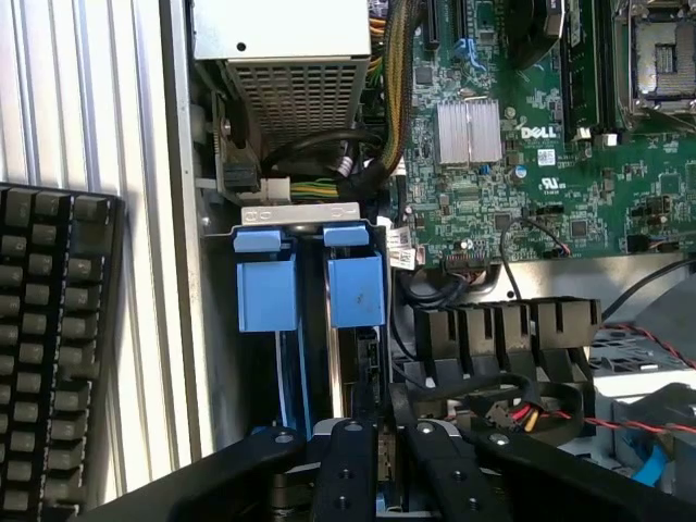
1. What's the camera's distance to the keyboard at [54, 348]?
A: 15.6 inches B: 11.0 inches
B
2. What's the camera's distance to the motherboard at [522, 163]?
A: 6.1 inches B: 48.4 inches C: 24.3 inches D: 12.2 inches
D
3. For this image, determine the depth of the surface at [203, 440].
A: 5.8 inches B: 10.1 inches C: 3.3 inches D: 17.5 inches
A
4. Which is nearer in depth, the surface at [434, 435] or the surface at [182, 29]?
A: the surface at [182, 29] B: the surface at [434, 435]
B
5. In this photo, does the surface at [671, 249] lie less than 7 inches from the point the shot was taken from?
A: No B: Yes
A
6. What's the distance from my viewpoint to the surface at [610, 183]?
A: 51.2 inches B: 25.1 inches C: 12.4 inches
C
